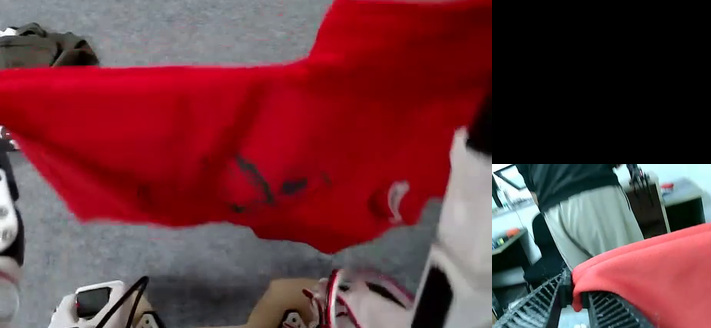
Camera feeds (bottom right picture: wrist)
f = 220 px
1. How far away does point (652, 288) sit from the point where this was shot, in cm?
12.5 centimetres
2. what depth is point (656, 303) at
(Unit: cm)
12.6 centimetres
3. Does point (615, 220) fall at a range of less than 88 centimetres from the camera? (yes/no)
yes
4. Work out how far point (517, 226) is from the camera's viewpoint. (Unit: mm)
2122 millimetres
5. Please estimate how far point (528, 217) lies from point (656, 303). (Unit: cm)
208.3 centimetres
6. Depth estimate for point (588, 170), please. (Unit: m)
0.653 metres
